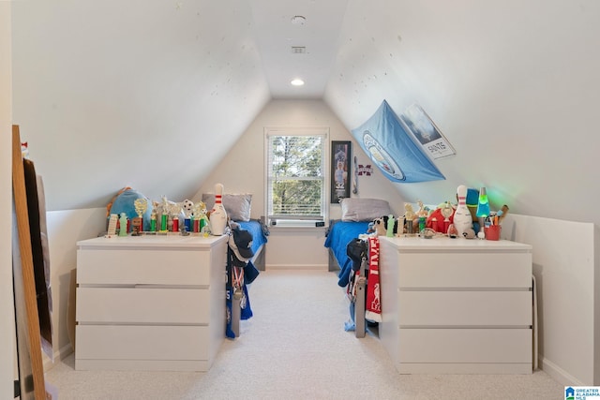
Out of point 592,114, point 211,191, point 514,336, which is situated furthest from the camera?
point 211,191

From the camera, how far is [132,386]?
1594 millimetres

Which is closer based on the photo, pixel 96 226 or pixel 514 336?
pixel 514 336

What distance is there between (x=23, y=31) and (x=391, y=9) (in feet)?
5.28

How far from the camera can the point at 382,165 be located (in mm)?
3777

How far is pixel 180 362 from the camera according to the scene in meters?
1.73

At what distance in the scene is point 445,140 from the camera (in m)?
2.27

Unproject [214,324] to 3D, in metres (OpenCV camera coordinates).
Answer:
(-0.48, 0.70, 1.83)

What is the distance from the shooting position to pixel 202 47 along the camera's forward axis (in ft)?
6.44

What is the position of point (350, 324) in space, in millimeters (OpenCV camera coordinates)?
(354, 880, 2314)

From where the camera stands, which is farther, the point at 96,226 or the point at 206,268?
the point at 96,226

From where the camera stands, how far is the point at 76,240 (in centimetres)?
202

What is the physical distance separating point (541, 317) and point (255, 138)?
3.46m

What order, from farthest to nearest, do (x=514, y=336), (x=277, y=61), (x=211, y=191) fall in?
(x=211, y=191) → (x=277, y=61) → (x=514, y=336)

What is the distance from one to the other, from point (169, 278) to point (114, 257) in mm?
307

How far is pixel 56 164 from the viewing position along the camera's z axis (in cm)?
163

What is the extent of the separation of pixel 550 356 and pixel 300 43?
8.67ft

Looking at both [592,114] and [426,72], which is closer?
[592,114]

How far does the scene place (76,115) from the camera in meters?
1.50

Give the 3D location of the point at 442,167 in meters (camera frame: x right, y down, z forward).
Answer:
(1.13, -0.26, 2.59)

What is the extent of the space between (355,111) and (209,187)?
82.4 inches

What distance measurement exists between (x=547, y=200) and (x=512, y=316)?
0.63 metres

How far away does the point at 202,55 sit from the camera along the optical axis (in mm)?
2031
